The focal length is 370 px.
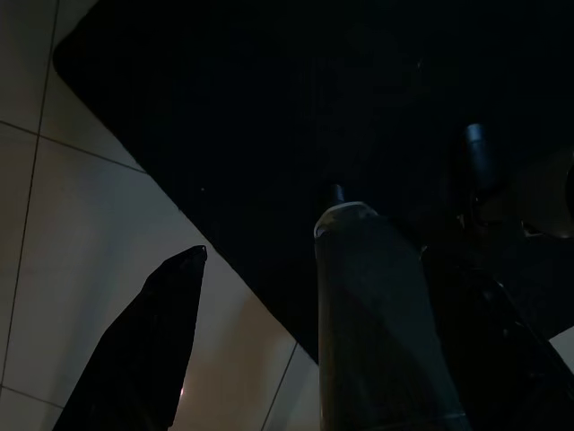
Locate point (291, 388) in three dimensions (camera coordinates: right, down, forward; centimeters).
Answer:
(1.0, 33.5, 71.6)

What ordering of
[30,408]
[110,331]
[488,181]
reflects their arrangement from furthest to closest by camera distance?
1. [30,408]
2. [488,181]
3. [110,331]

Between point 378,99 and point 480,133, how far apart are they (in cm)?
16.6

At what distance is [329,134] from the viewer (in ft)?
1.943

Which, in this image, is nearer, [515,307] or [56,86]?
[515,307]

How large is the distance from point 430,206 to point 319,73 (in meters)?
0.278

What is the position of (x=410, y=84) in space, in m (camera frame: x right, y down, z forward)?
(0.192, -0.205, 0.563)

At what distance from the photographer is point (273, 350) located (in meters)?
0.698

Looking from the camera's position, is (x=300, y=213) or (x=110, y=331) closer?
(x=110, y=331)

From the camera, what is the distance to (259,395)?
2.403 ft

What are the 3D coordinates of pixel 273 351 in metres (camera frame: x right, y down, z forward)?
(-0.026, 0.256, 0.699)

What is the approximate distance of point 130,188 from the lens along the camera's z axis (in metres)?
0.662

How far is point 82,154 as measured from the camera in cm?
65.7

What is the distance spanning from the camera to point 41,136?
65.6 centimetres

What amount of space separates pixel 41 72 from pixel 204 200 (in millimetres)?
358

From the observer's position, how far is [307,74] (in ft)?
1.877

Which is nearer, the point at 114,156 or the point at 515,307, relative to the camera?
the point at 515,307

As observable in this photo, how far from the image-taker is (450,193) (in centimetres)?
59.1

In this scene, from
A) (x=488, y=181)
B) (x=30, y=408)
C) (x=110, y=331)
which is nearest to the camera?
(x=110, y=331)

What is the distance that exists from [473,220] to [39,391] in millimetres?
964

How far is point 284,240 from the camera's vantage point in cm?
63.6

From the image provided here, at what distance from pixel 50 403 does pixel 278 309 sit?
1.923ft
